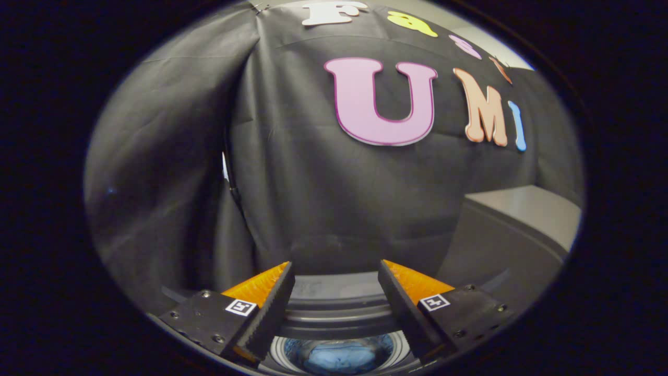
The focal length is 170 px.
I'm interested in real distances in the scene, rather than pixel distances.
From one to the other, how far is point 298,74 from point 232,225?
0.463 m

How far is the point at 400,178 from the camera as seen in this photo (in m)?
0.388

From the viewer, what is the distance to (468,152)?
36.8cm

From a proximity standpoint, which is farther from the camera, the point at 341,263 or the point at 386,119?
the point at 341,263

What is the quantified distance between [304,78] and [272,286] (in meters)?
0.455

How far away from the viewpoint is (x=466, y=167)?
14.99 inches

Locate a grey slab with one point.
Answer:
(516,230)

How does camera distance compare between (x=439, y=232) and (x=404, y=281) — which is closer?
(x=404, y=281)

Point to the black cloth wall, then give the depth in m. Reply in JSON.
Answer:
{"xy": [324, 199], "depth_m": 0.395}

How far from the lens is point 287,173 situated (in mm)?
380

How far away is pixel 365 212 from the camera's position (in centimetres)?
40.8

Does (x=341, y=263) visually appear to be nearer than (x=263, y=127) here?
No

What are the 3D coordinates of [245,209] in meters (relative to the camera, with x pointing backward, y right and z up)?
(-0.401, -0.244, -0.044)

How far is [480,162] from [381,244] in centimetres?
41.5

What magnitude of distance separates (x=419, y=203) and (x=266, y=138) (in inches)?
16.51

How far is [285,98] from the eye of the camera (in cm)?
33.1

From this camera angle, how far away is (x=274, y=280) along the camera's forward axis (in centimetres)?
10.6

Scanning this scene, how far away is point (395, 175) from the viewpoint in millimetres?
385

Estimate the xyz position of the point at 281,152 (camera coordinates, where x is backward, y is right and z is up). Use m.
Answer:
(-0.368, -0.131, 0.111)
